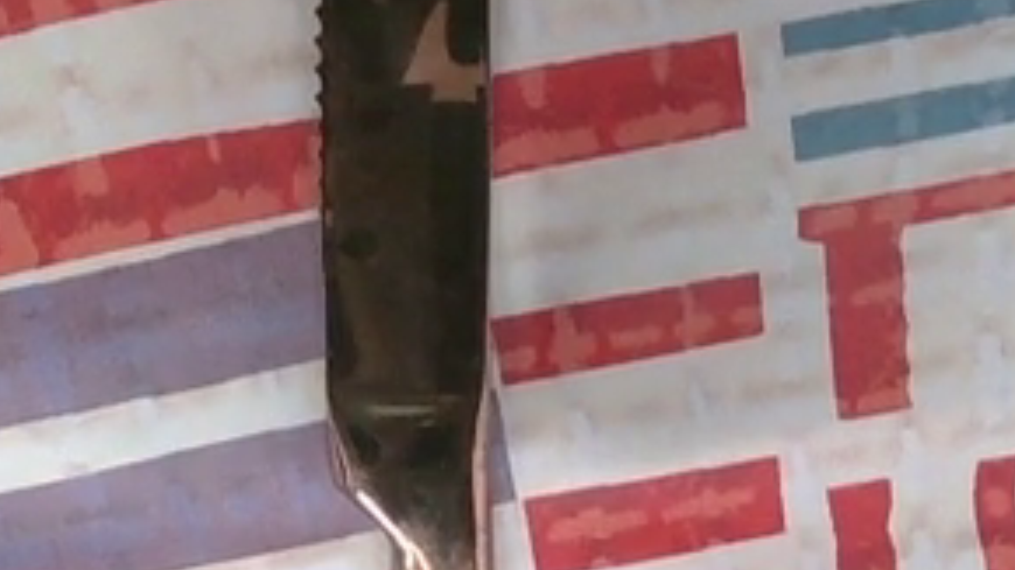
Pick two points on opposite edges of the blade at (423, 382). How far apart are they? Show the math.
True span ≈ 1.9 cm
Endpoints: (327, 384), (485, 381)
Span in the image = √((485 − 327)² + (384 − 381)²) = 158 px
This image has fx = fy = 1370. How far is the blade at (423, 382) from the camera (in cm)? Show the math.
Distance = focal length × true span ÷ span in the image = 1370 × 1.9 ÷ 158 = 16.5 cm
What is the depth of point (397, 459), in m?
0.164
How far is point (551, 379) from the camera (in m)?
0.165
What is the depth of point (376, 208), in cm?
15.3
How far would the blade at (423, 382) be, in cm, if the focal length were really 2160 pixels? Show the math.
Distance = focal length × true span ÷ span in the image = 2160 × 1.9 ÷ 158 = 26.0 cm
